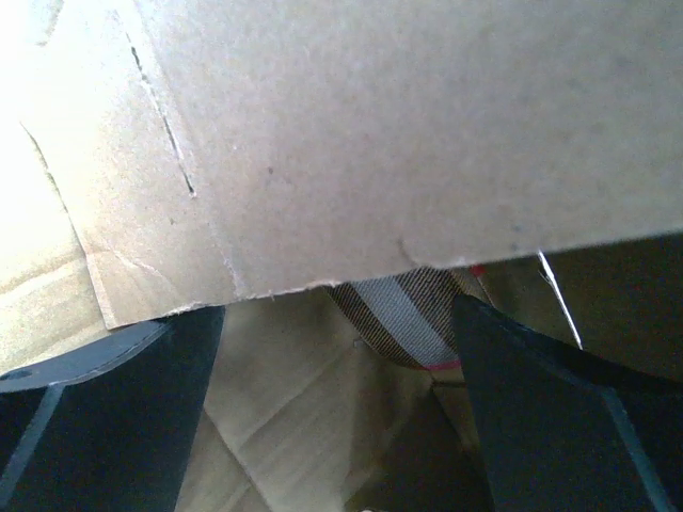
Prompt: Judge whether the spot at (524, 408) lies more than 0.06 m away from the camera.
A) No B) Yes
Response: B

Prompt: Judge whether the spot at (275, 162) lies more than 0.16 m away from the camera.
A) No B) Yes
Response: A

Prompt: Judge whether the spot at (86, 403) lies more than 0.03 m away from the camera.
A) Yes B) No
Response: A

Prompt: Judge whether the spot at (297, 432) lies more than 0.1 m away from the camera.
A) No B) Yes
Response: B

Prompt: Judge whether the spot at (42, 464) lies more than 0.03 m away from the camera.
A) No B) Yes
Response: B

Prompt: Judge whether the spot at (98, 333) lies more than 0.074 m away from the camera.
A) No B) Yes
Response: B

